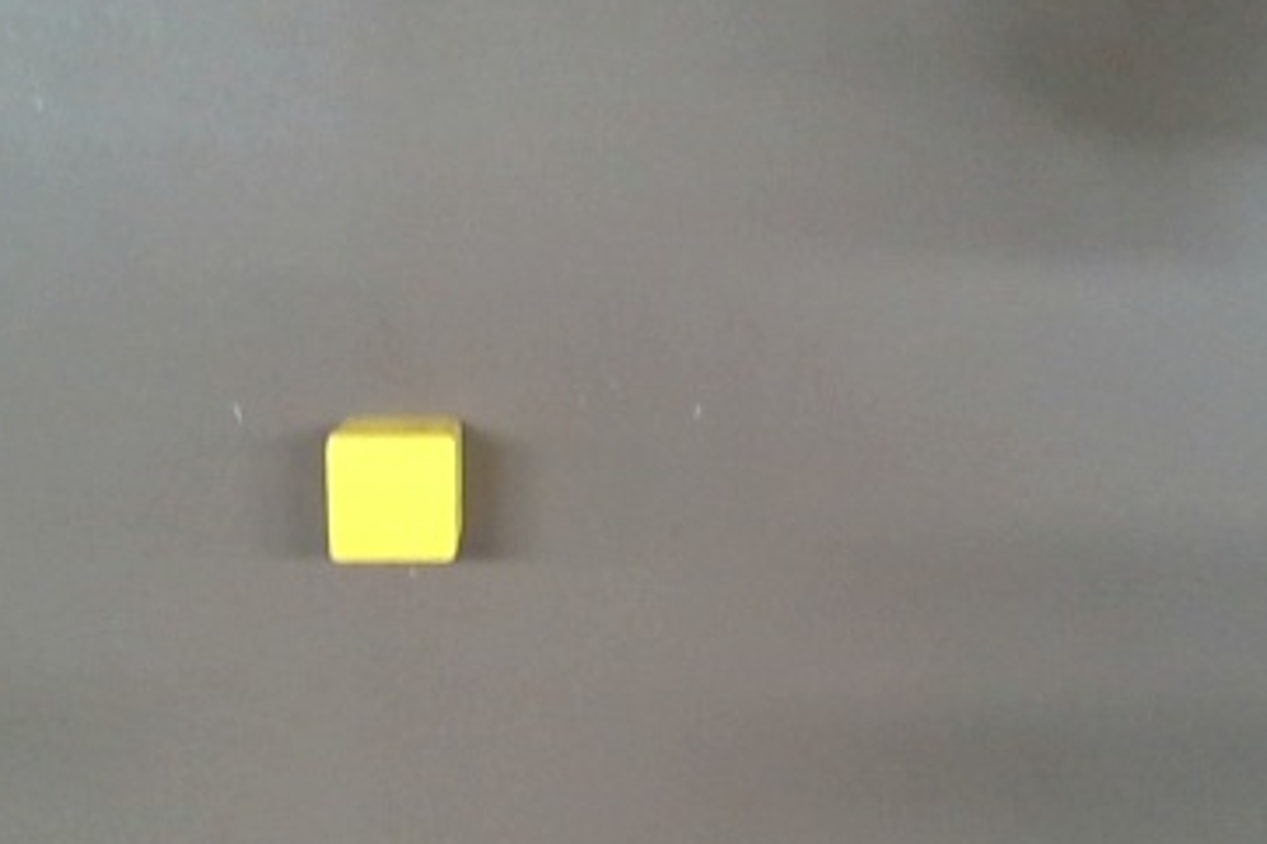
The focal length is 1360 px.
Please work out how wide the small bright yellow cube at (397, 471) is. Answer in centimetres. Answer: 5.1 cm.
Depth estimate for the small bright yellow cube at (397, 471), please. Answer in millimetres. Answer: 517 mm.
